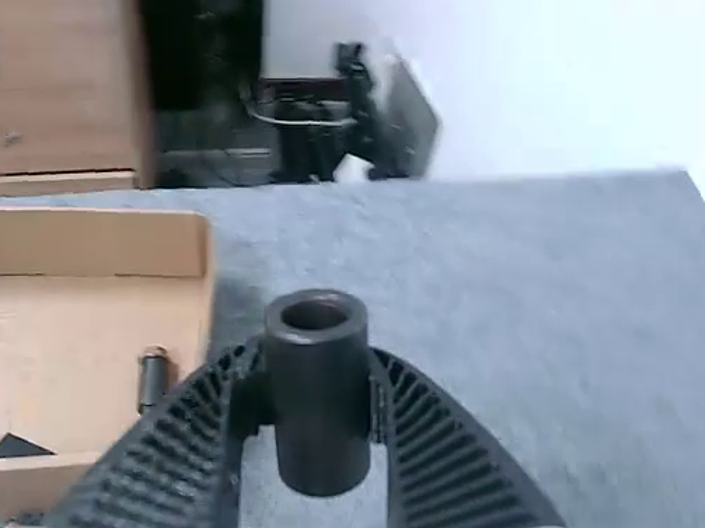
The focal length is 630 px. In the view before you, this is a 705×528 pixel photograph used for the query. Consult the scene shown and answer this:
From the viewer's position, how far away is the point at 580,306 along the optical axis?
485mm

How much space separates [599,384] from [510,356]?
0.201 feet

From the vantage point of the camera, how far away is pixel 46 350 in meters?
0.419

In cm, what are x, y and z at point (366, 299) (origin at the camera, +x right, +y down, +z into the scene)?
(1.0, 2.6, 47.6)

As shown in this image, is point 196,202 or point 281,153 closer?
point 196,202

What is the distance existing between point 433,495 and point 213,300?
0.385 meters

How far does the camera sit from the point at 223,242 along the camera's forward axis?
505mm

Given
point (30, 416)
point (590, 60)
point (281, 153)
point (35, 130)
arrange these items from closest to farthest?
point (30, 416) → point (590, 60) → point (35, 130) → point (281, 153)

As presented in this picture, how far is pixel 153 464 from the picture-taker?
0.094 m

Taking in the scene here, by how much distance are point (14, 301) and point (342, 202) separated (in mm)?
258

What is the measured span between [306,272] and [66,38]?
0.771 m

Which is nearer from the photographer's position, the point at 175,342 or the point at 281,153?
the point at 175,342

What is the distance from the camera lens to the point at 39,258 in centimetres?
44.4

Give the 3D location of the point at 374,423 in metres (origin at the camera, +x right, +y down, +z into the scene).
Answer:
(0.004, 0.031, 0.126)

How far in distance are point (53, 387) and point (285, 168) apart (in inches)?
44.20

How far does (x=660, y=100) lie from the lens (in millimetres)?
572

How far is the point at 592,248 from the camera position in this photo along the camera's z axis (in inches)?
20.66

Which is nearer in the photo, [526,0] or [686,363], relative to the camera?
[686,363]

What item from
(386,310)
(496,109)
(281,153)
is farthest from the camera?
(281,153)

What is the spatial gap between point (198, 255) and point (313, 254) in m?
0.091

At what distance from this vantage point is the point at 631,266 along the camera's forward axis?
0.514 m

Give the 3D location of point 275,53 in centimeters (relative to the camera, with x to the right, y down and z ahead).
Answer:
(-18.2, -49.8, 150.0)

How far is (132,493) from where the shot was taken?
0.089 m
